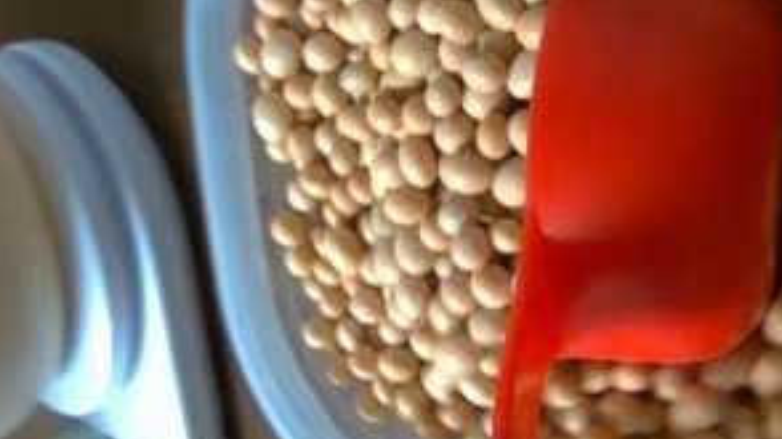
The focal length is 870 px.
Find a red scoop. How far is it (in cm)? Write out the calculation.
Pixel: (660, 73)
Edge pixels: (525, 247), (770, 278)
Size in pixels = √((770 - 525)² + (278 - 247)²) = 247 px
Actual size ≈ 3.1 cm
Distance = focal length · actual size / size in pixels = 870 · 3.1 / 247 = 10.9 cm
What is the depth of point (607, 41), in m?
0.106
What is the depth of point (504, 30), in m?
0.130
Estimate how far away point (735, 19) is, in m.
0.105
